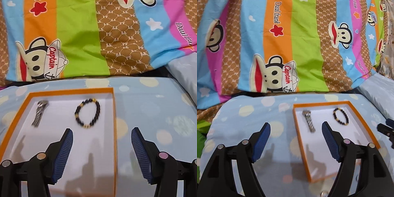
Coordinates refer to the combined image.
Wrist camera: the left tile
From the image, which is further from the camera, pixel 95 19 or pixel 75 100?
pixel 95 19

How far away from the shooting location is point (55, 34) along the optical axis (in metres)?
0.386

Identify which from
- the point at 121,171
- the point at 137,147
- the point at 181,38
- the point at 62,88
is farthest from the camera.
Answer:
the point at 181,38

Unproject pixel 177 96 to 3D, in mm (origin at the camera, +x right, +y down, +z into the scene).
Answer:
(187, -6, 263)

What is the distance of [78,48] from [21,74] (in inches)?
9.48

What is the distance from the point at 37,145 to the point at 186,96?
0.346 meters

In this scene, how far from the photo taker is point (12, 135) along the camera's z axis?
0.683 ft

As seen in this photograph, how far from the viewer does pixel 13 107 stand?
0.965 feet

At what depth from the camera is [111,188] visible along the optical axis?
14.3cm

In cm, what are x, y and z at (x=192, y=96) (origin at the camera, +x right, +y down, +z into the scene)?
(21.5, -0.6, 23.5)

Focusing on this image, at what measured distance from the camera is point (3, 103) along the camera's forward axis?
31.3 cm

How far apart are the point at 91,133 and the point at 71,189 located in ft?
0.340

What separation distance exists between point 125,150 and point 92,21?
39.1 cm

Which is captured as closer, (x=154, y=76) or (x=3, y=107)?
(x=3, y=107)

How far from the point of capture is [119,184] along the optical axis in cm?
14.7

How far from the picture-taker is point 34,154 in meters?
0.193

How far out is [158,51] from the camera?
0.329 meters
